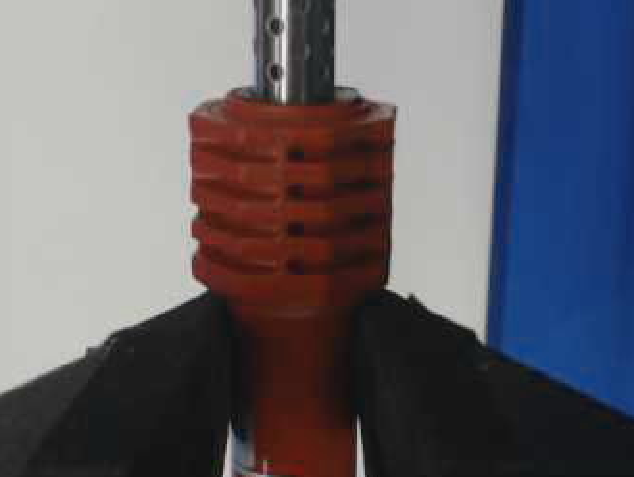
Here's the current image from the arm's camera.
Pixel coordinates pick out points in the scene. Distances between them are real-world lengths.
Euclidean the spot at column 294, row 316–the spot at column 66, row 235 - 213 mm.
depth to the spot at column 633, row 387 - 434 mm.
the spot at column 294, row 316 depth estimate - 147 mm.
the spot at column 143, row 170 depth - 347 mm.
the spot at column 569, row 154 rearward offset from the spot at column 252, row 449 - 230 mm.
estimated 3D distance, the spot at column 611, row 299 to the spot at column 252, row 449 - 281 mm.
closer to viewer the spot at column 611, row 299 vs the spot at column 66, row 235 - The spot at column 66, row 235.
